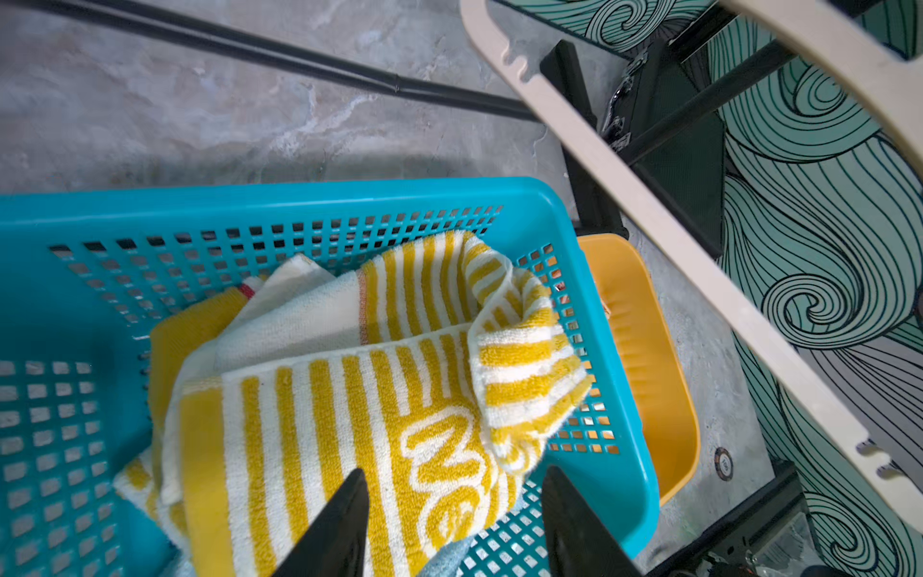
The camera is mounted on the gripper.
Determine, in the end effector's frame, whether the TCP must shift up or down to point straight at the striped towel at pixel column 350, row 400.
Down.
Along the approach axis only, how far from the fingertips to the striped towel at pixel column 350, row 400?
0.060 m.
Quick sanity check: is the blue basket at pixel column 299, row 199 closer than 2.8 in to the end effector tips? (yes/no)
No.
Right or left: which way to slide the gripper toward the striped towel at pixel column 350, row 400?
Left.
